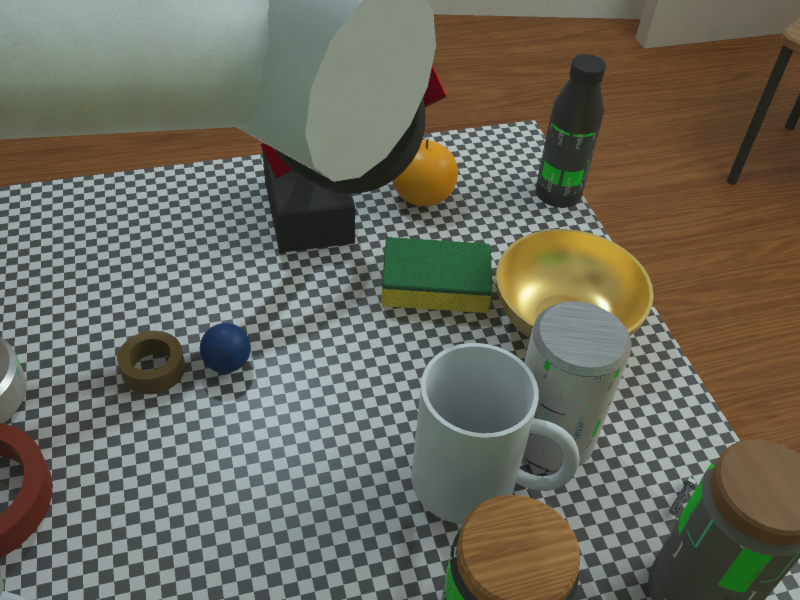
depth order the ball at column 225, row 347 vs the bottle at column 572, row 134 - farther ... the bottle
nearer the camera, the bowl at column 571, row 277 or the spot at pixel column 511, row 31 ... the bowl at column 571, row 277
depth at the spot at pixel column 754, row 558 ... 46.7 centimeters
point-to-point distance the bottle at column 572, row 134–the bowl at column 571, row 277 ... 13.3 centimeters
